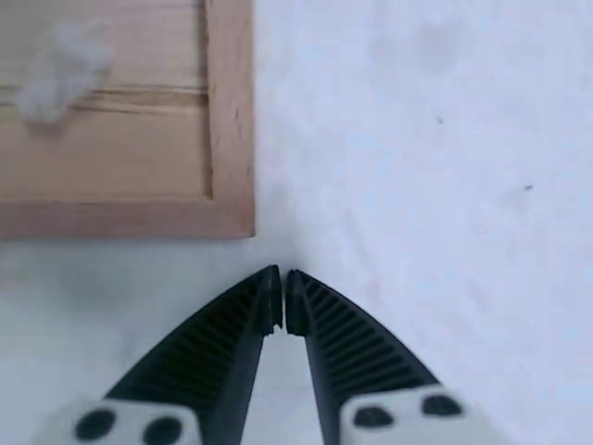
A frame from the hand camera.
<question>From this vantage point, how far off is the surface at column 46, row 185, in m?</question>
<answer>0.108 meters, roughly.</answer>
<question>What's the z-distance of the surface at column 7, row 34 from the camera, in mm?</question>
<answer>Close to 98 millimeters.</answer>
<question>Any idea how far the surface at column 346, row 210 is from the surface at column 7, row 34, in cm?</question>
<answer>Around 9.4 centimeters.</answer>
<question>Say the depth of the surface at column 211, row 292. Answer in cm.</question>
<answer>12.4 centimeters from the camera.</answer>
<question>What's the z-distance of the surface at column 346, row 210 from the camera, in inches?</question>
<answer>It's 4.7 inches away.</answer>
